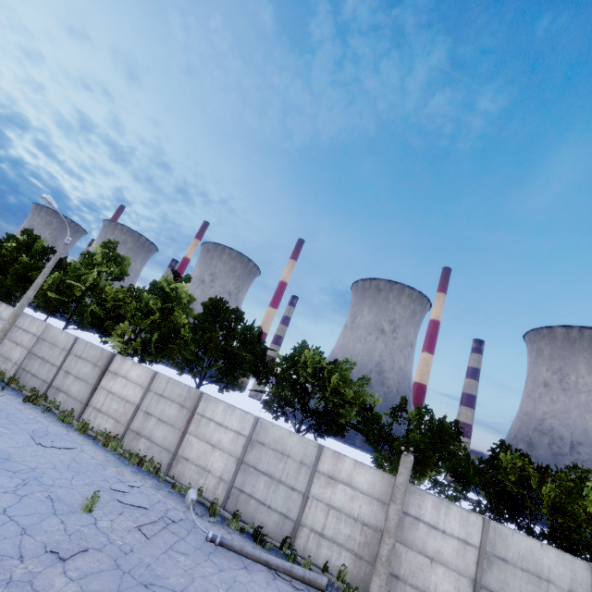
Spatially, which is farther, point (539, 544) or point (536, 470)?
point (536, 470)

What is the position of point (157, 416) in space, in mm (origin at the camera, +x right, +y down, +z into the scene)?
(-6639, 5795, 14211)

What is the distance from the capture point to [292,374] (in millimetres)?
18875

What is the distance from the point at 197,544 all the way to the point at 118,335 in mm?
17052

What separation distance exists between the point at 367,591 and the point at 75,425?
14074mm

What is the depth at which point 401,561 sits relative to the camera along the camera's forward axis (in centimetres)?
998

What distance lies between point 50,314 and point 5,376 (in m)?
7.04

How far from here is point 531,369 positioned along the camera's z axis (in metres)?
77.7

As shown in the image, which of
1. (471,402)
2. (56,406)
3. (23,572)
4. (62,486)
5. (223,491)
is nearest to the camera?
(23,572)

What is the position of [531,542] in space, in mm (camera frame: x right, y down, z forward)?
(7487, 7840, 9414)

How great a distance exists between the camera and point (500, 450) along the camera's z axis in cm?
1312

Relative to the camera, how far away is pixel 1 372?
690 inches

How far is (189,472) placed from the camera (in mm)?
12820

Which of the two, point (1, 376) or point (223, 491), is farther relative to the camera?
point (1, 376)

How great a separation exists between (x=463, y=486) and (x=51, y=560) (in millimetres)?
15363

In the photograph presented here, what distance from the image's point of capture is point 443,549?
32.3 feet

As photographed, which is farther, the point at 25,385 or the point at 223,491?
the point at 25,385

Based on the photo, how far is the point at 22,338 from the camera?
1848 centimetres

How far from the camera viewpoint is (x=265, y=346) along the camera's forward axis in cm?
2094

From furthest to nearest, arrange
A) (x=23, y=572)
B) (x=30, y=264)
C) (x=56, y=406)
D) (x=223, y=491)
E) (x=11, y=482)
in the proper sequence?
(x=30, y=264)
(x=56, y=406)
(x=223, y=491)
(x=11, y=482)
(x=23, y=572)

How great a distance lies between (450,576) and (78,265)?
30.3 metres

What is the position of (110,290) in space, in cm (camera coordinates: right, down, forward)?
(-1303, -36, 2080)

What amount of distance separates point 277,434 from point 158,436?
5.77 m
